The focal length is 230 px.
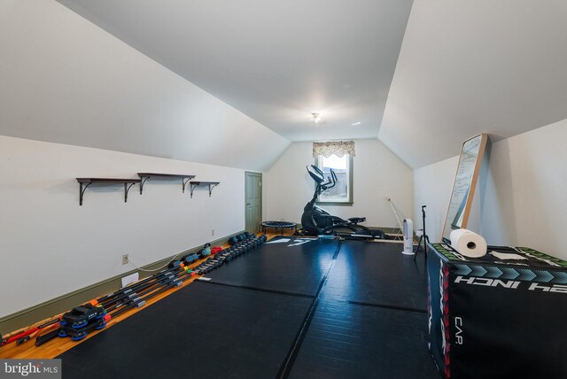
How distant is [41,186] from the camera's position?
7.37 ft

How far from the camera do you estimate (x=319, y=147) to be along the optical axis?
266 inches

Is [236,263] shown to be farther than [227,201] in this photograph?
No

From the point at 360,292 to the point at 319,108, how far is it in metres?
2.90

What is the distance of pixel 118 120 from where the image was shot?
103 inches

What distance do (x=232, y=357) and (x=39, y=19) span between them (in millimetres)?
2784

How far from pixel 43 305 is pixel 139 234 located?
3.74 ft

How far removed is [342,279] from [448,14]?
9.19 ft

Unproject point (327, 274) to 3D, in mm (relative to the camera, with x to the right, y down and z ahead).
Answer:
(611, 1191, 3164)

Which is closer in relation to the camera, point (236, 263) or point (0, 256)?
point (0, 256)

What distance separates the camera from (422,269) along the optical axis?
3266 mm

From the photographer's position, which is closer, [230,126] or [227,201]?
[230,126]

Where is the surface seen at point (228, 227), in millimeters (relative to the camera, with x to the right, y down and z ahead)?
(-1306, 888, 5359)

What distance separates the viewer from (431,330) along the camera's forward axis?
1.69 metres

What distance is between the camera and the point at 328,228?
5879 millimetres

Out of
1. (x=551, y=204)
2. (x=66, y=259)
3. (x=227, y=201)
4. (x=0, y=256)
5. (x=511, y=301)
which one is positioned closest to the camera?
(x=511, y=301)

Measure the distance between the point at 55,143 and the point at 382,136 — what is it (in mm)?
6037

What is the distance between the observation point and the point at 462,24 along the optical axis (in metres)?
1.44

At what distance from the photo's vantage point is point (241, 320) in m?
2.17

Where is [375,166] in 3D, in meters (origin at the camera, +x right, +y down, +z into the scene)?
(2.62, -0.65, 6.50)

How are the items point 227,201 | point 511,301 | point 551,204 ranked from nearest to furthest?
point 511,301
point 551,204
point 227,201

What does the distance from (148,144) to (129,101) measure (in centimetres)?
78

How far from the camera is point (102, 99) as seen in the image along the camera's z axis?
7.61 feet
